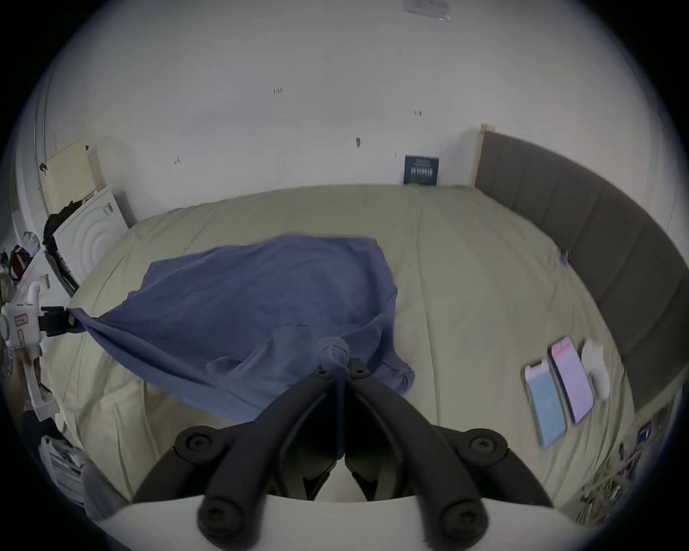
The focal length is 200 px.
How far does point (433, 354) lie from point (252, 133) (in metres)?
1.059

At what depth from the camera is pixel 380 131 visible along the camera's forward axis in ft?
2.483

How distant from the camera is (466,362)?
24.5 cm

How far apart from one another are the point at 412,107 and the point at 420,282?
0.836 metres

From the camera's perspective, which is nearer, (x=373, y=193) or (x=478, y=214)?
(x=478, y=214)

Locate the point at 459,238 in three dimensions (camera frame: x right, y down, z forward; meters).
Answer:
(0.292, -0.095, 0.462)

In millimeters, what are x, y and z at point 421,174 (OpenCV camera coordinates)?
(382, -500, 884)

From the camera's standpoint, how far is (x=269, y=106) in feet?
2.147

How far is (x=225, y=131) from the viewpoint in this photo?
0.700m

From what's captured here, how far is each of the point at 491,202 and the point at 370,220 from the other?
52.3 cm

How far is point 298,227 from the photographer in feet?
1.760

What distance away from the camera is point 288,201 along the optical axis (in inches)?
27.32

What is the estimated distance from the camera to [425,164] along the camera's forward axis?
0.847 m

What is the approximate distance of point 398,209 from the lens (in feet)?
1.950

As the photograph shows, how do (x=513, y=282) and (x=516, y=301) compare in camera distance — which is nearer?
(x=516, y=301)

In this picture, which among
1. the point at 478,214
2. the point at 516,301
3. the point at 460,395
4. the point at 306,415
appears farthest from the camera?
the point at 478,214

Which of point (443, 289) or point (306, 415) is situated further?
point (443, 289)

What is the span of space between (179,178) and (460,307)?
4.530 feet

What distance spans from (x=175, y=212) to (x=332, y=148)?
2.867 feet

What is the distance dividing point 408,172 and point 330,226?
2.026ft

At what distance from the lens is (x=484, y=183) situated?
0.709 meters

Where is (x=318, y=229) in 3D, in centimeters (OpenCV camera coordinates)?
(-6.8, -12.3, 52.5)

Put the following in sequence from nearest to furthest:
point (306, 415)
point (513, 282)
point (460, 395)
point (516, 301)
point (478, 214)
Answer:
point (306, 415) → point (460, 395) → point (516, 301) → point (513, 282) → point (478, 214)
